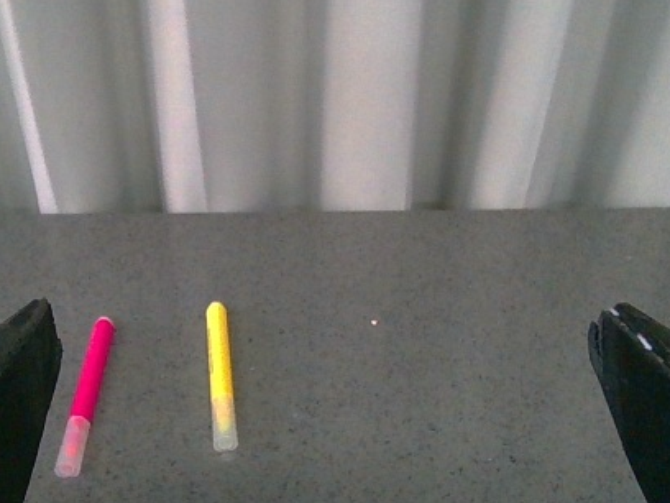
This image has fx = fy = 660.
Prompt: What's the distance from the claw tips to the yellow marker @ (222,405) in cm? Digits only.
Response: 36.6

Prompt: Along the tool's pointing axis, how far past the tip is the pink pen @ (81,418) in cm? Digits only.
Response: 21.6

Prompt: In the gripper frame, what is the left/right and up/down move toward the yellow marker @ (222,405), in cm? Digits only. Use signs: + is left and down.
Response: (3.5, 28.5)

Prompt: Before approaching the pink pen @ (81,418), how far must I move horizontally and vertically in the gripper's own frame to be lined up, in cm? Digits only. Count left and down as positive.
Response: (12.8, 28.4)

